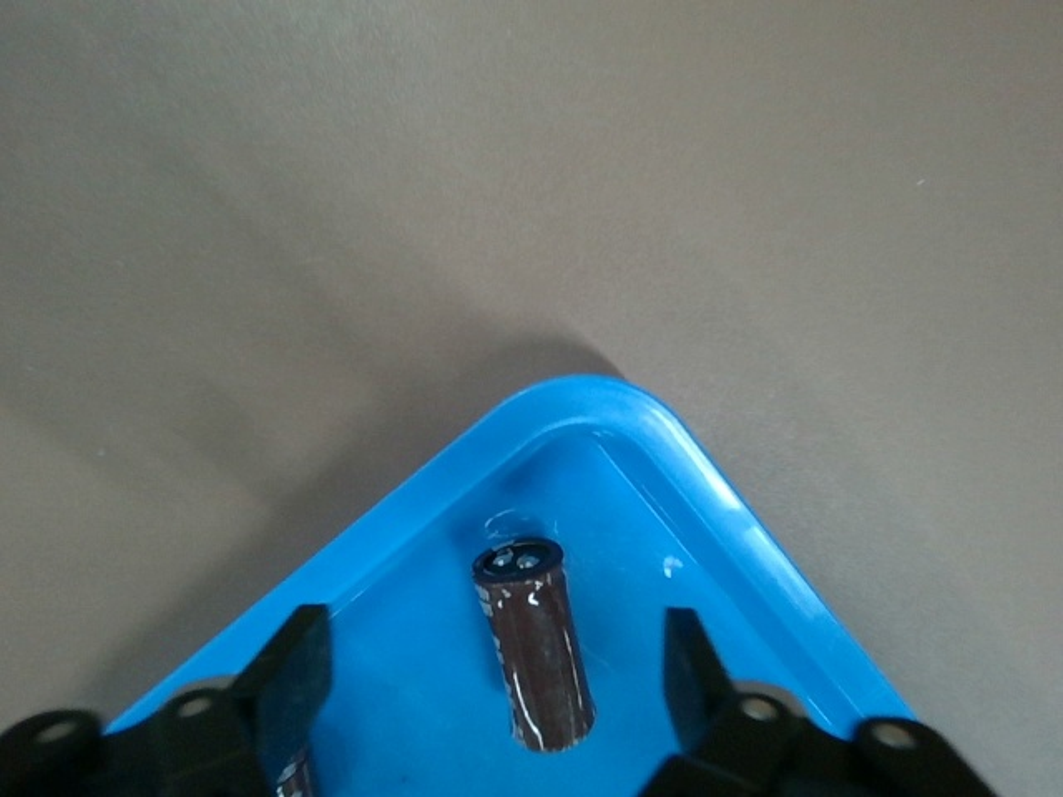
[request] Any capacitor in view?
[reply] yep
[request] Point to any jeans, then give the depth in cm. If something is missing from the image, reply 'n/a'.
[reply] n/a
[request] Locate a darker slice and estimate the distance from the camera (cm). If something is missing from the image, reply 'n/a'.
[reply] n/a
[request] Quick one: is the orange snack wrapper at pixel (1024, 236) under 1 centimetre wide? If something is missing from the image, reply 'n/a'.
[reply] n/a
